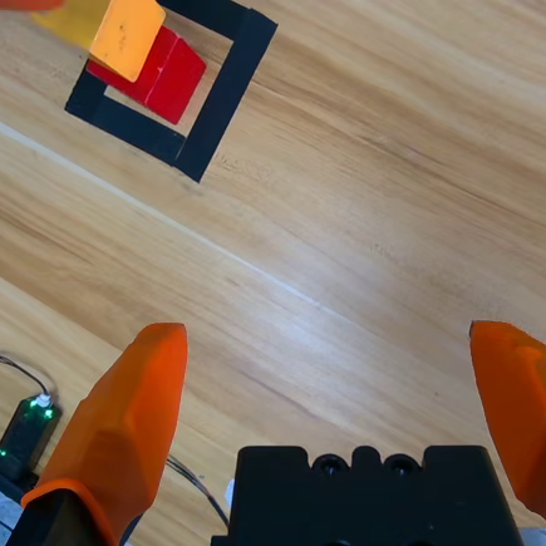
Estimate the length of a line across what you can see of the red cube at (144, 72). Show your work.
True size ≈ 3.9 cm
Endpoints: (130, 96), (170, 31)
Apparent size = √((170 - 130)² + (96 - 31)²) = 76 px
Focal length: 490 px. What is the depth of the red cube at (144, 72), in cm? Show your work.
Distance from the camera = focal length · true size / apparent size = 490 · 3.9 / 76 = 25.1 cm
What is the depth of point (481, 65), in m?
0.268
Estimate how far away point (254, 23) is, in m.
0.285
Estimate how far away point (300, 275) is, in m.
0.296
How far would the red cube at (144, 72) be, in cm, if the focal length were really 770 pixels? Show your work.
Distance from the camera = focal length · true size / apparent size = 770 · 3.9 / 76 = 39.5 cm
